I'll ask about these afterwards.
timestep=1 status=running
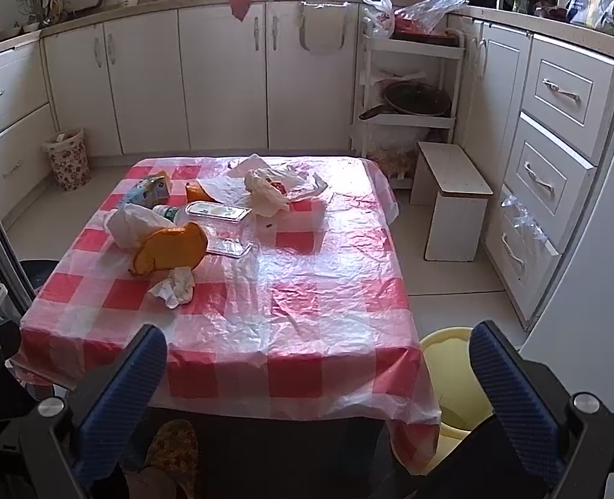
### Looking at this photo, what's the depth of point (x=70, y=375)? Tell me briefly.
It's about 36 cm away.

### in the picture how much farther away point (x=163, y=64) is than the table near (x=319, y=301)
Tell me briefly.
92 cm.

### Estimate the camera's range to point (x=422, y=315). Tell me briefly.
About 97 cm.

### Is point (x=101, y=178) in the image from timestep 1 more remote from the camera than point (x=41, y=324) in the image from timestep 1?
yes

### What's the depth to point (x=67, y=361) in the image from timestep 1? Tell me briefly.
Looks like 36 cm.

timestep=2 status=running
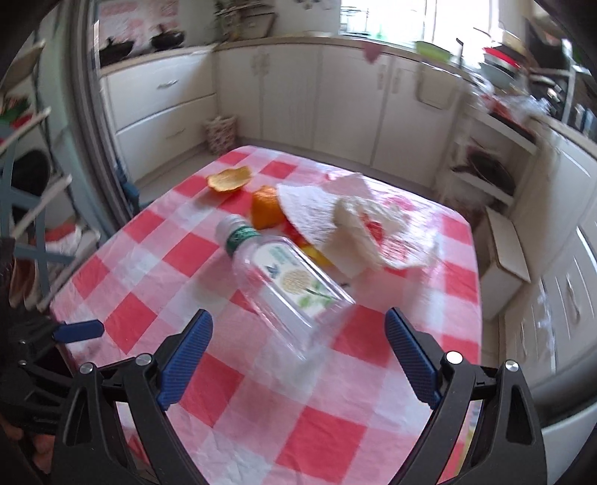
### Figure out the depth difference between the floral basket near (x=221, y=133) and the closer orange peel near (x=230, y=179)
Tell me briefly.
Roughly 93 cm.

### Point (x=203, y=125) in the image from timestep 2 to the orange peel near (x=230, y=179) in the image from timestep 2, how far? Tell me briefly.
I get 131 cm.

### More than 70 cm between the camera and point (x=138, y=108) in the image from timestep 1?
yes

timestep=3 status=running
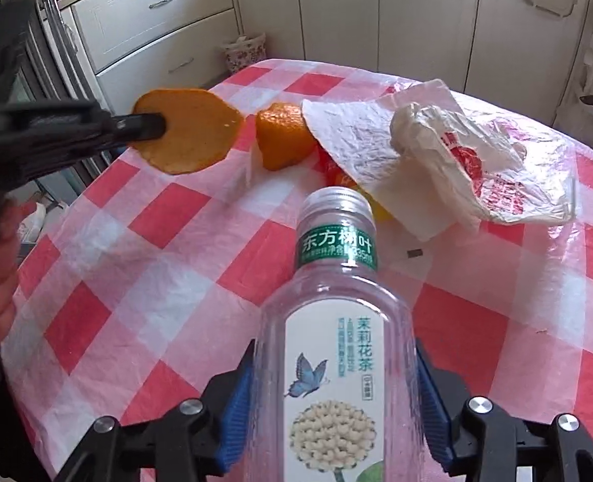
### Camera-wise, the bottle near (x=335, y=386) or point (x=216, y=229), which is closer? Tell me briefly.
I'd say the bottle near (x=335, y=386).

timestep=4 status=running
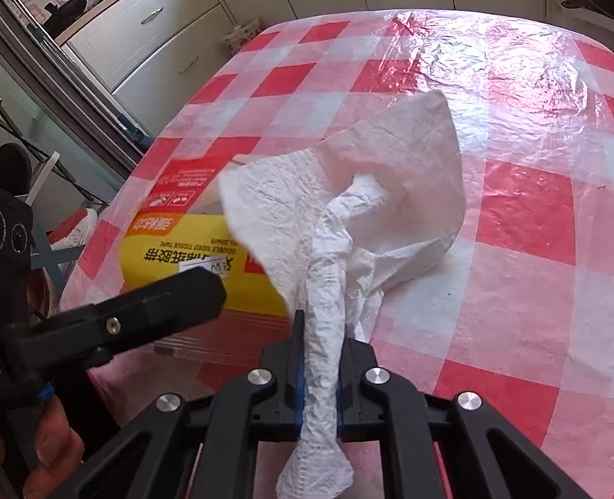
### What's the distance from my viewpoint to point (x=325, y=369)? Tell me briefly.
Roughly 8 cm from the viewpoint.

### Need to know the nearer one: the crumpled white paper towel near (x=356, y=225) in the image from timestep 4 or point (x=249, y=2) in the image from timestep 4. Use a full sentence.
The crumpled white paper towel near (x=356, y=225) in the image from timestep 4 is the nearer one.

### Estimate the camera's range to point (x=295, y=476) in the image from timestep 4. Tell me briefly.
Somewhere near 6 cm.

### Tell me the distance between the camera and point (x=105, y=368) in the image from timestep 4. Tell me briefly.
It's roughly 16 cm from the lens.

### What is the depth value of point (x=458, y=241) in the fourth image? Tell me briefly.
Roughly 12 cm.

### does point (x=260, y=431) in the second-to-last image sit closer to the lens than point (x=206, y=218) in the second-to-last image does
yes

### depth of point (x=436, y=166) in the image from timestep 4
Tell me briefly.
The depth is 11 cm.

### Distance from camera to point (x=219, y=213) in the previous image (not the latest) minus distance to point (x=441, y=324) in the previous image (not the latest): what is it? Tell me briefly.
7 cm behind.

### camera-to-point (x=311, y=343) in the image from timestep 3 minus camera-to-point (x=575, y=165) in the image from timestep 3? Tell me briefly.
About -12 cm.

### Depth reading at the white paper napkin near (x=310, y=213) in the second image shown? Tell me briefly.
Depth: 29 cm.

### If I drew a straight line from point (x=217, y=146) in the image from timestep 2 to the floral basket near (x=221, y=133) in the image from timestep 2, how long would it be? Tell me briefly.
I get 9 cm.

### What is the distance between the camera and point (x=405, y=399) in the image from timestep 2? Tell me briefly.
Looks like 15 cm.

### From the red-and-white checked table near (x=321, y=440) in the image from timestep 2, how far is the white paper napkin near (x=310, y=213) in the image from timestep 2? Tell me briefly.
Estimated: 25 cm.

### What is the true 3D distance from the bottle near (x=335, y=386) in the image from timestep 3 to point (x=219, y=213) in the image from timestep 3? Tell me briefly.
Roughly 17 cm.

